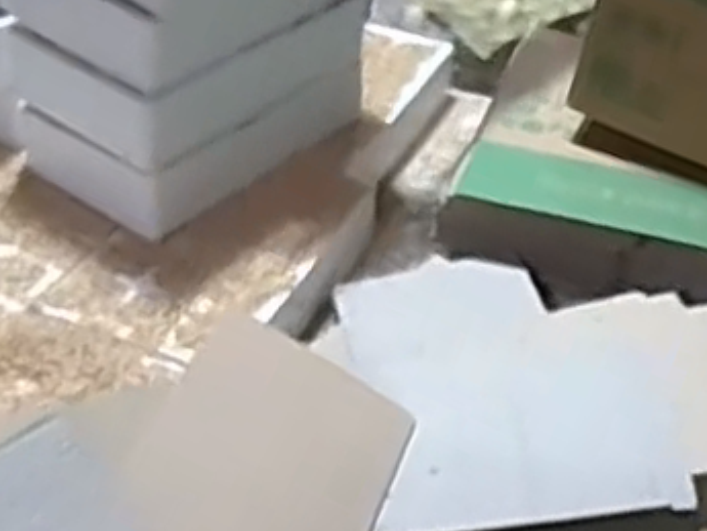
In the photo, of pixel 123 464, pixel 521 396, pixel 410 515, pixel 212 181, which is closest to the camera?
pixel 123 464

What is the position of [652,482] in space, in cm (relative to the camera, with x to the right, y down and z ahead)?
(22.8, 16.6, 94.4)

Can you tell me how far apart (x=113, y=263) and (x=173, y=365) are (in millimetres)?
142

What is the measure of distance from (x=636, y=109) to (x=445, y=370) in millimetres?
318

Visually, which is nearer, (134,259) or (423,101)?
(134,259)

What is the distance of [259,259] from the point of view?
3.588ft

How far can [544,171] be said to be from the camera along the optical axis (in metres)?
1.164

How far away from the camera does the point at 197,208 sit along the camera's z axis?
1145mm

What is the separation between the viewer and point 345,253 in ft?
3.841

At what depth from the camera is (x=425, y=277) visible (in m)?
1.157

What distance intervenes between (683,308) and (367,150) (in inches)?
14.39

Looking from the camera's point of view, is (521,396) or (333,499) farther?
(521,396)

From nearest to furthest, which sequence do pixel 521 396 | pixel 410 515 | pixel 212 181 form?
1. pixel 410 515
2. pixel 521 396
3. pixel 212 181

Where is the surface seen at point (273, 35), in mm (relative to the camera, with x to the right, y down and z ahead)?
(-72, -206, 1111)

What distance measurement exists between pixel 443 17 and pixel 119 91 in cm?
117.6

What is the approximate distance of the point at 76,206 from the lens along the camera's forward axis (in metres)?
1.151

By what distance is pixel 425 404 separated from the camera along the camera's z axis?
1035 mm

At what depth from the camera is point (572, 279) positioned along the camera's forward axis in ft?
3.825

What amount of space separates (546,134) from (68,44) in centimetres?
46.0

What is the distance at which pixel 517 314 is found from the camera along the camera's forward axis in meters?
1.117

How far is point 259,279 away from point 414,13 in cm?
122.1

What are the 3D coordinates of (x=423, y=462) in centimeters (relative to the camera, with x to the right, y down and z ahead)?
(5.5, 15.2, 97.5)
